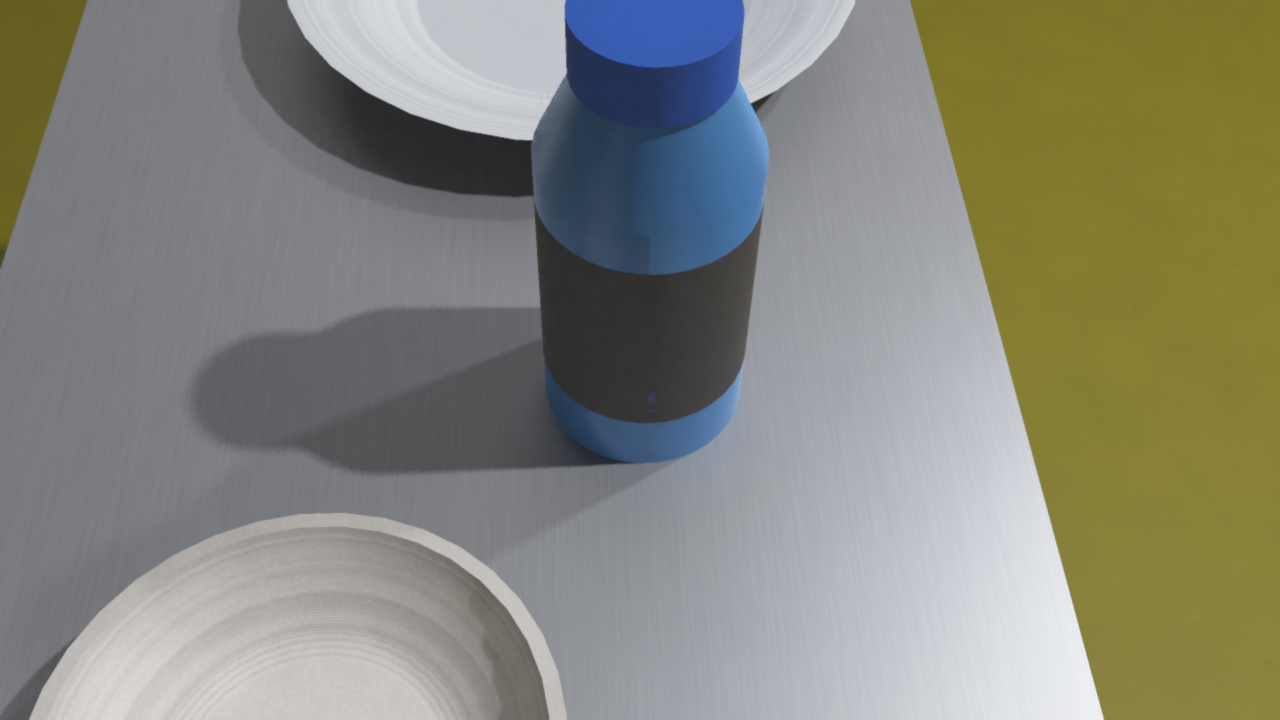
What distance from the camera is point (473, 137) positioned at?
356 millimetres

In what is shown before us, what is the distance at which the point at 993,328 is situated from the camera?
319mm

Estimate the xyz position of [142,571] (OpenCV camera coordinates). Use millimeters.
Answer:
(-101, 43, 275)

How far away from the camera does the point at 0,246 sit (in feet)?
3.199

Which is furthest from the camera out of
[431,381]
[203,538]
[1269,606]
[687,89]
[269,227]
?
[1269,606]

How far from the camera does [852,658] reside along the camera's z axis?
10.49 inches

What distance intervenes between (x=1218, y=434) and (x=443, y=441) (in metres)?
0.731

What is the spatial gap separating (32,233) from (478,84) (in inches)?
4.59

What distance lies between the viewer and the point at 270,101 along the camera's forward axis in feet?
1.190

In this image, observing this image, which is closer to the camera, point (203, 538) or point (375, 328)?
point (203, 538)

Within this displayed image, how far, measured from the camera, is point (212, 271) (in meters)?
0.325

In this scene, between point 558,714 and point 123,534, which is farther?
point 123,534

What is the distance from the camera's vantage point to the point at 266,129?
1.168ft

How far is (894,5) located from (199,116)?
0.197m

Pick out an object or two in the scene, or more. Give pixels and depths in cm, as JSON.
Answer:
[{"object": "bottle", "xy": [647, 225], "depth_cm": 23.6}]

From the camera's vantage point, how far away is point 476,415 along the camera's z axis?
11.84 inches

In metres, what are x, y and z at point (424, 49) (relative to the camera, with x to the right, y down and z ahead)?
(-0.058, -0.084, 0.367)
